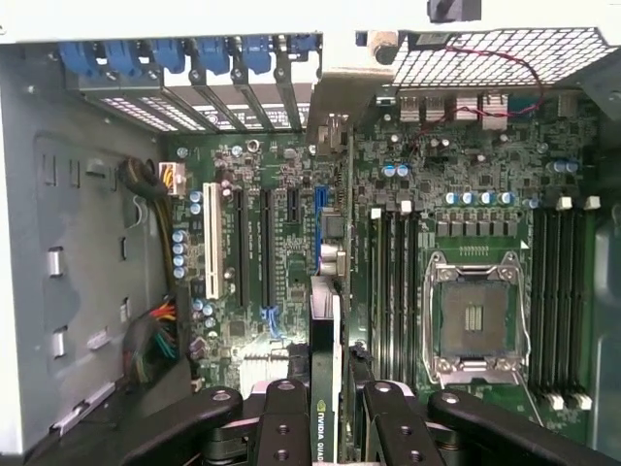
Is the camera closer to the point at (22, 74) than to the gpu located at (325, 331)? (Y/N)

N

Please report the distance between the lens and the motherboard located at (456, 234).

Roughly 28.4 centimeters from the viewpoint.

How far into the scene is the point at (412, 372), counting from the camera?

Close to 29.4 centimeters.

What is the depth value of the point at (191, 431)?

Estimated at 8.6 centimeters.

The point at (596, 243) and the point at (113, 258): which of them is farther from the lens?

The point at (596, 243), by depth.

